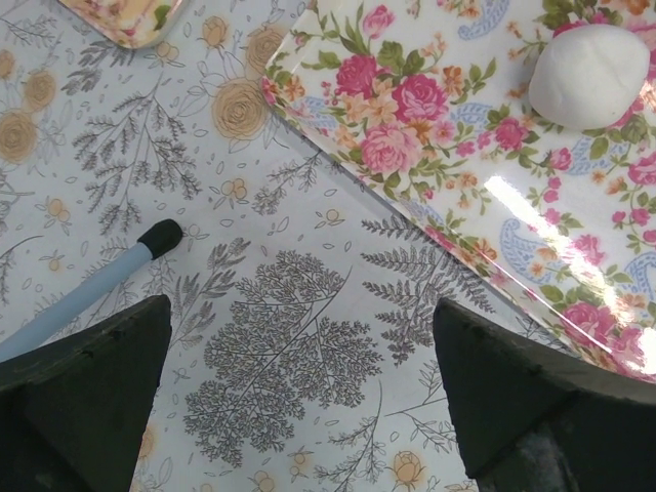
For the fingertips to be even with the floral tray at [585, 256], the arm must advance 0.070 m.
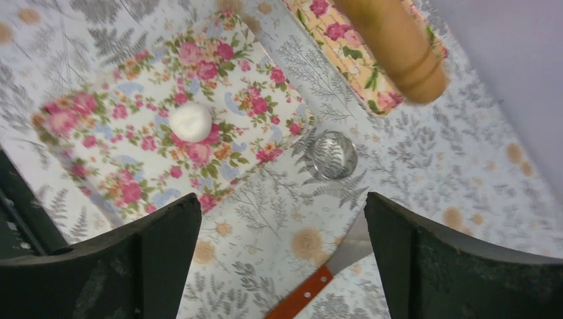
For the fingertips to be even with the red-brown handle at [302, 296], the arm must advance 0.027 m.
